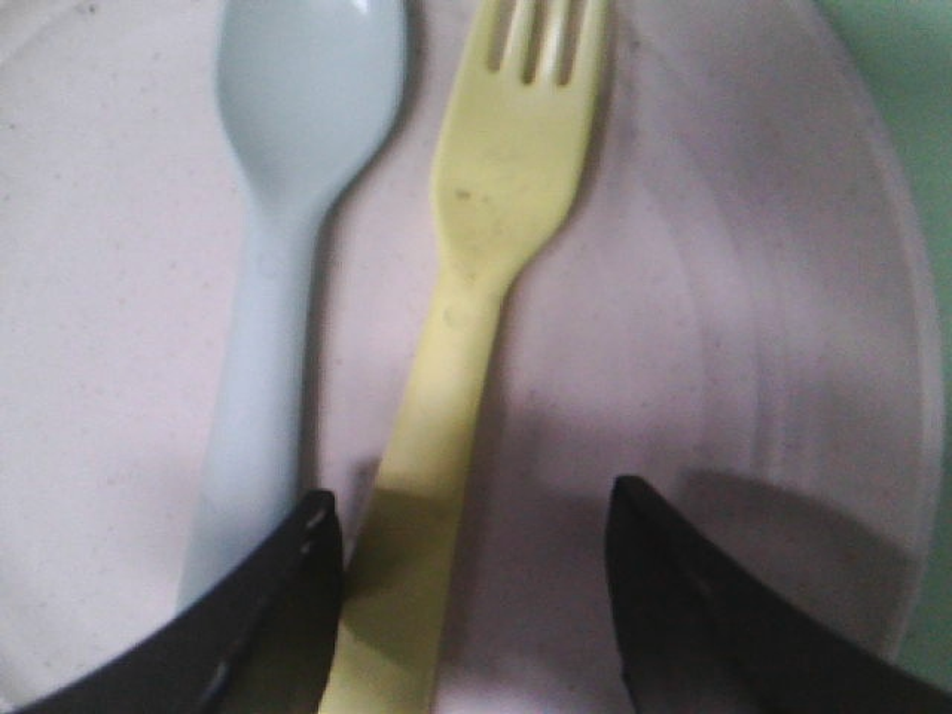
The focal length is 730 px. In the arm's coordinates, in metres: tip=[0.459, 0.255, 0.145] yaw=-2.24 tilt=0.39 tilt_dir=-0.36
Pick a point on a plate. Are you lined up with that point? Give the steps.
Plate: pixel (722, 335)
Going straight down, the gripper lands at: (497, 524)
Gap right in the picture ≈ 0.039 m
Gap up in the picture ≈ 0.032 m
Picture right, in the arm's axes = (cos(yaw), sin(yaw)) = (cos(-2.24), sin(-2.24)) = (-0.620, -0.784)
Picture up, in the arm's axes = (-sin(yaw), cos(yaw)) = (0.784, -0.620)
Move = gap right × picture right + gap up × picture up = 0.039 × (-0.620, -0.784) + 0.032 × (0.784, -0.620) = (0.001, -0.050) m
New position = tip + move = (0.459, 0.255) + (0.001, -0.050) = (0.460, 0.205) m
Distance to move = √(0.001² + (-0.050)²) = 0.050 m
Lined up (within 0.02 m)? 0.050 ≥ 0.02, so no
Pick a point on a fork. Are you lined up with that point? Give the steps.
Fork: pixel (516, 125)
Going straight down, the gripper lands at: (497, 524)
Gap right in the picture ≈ 0.006 m
Gap up in the picture ≈ 0.067 m
Picture right, in the arm's axes = (cos(yaw), sin(yaw)) = (cos(-2.24), sin(-2.24)) = (-0.620, -0.784)
Picture up, in the arm's axes = (-sin(yaw), cos(yaw)) = (0.784, -0.620)
Move = gap right × picture right + gap up × picture up = 0.006 × (-0.620, -0.784) + 0.067 × (0.784, -0.620) = (0.049, -0.046) m
New position = tip + move = (0.459, 0.255) + (0.049, -0.046) = (0.508, 0.209) m
Distance to move = √(0.049² + (-0.046)²) = 0.067 m
Lined up (within 0.02 m)? 0.067 ≥ 0.02, so no
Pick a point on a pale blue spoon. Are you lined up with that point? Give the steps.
Pale blue spoon: pixel (313, 70)
Going straight down, the gripper lands at: (497, 524)
Gap right in the picture ≈ -0.026 m
Gap up in the picture ≈ 0.076 m
Picture right, in the arm's axes = (cos(yaw), sin(yaw)) = (cos(-2.24), sin(-2.24)) = (-0.620, -0.784)
Picture up, in the arm's axes = (-sin(yaw), cos(yaw)) = (0.784, -0.620)
Move = gap right × picture right + gap up × picture up = -0.026 × (-0.620, -0.784) + 0.076 × (0.784, -0.620) = (0.076, -0.027) m
New position = tip + move = (0.459, 0.255) + (0.076, -0.027) = (0.535, 0.228) m
Distance to move = √(0.076² + (-0.027)²) = 0.081 m
Lined up (within 0.02 m)? 0.081 ≥ 0.02, so no
